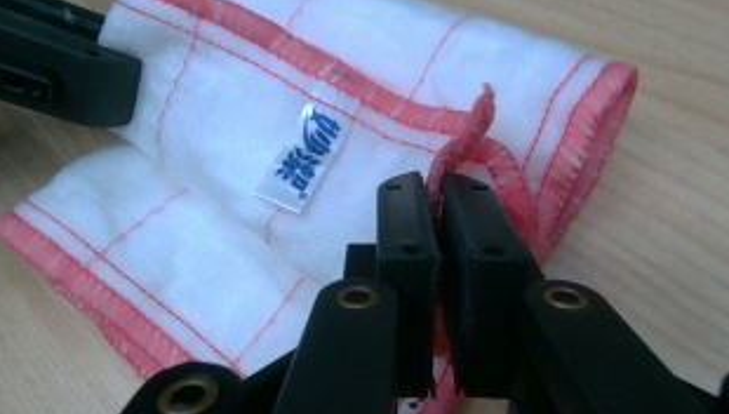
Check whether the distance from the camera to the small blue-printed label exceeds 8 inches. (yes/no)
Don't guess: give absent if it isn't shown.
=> no
